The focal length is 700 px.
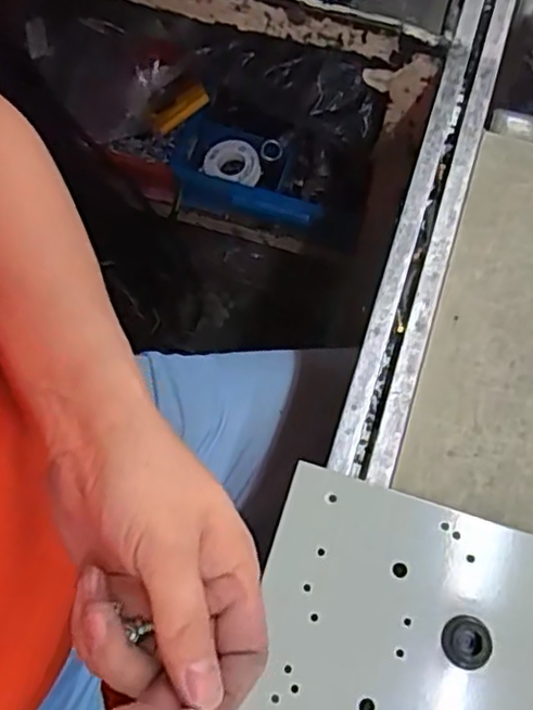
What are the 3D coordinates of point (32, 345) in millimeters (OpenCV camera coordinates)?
(-118, -6, 353)

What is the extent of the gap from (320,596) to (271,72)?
0.67 m

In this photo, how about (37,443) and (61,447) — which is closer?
(61,447)

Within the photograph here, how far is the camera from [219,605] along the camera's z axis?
1.022ft

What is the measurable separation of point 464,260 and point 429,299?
1.55 inches

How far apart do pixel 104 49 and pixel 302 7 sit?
503 millimetres

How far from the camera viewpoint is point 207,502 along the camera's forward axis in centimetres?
30.8

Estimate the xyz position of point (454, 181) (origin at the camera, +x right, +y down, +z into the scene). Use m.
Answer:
(0.134, -0.125, 0.487)

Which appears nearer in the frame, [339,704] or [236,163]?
[339,704]

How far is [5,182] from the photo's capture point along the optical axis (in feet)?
1.30

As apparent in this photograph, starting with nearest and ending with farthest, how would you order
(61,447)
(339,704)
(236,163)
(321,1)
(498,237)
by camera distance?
(61,447)
(339,704)
(498,237)
(321,1)
(236,163)

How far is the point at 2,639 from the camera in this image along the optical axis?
389mm

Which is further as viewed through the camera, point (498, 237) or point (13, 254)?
point (498, 237)

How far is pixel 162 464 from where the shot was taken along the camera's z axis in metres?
0.31

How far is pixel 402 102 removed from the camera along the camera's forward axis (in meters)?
0.59

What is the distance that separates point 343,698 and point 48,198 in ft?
1.03

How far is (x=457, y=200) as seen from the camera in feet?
1.58

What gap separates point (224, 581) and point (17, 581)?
0.14 metres

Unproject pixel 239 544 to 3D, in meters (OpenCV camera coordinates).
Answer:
(-0.012, 0.083, 0.316)

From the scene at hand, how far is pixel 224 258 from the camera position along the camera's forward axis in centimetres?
121.8

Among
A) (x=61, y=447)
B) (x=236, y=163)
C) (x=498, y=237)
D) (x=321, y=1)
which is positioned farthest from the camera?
(x=236, y=163)

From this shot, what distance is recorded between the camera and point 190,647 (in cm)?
28.8

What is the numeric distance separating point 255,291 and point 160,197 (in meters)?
0.31
